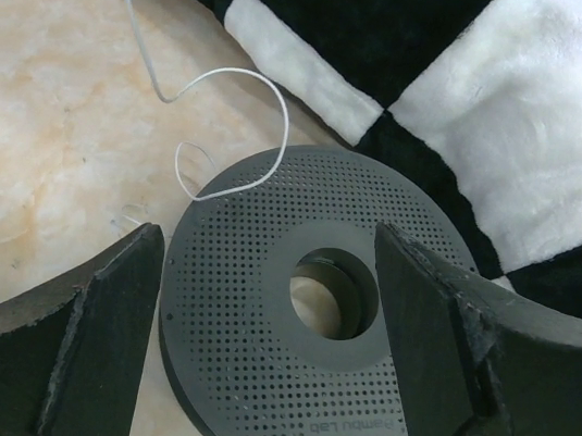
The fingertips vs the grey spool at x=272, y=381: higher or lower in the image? Higher.
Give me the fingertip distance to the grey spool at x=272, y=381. 12.7 centimeters.
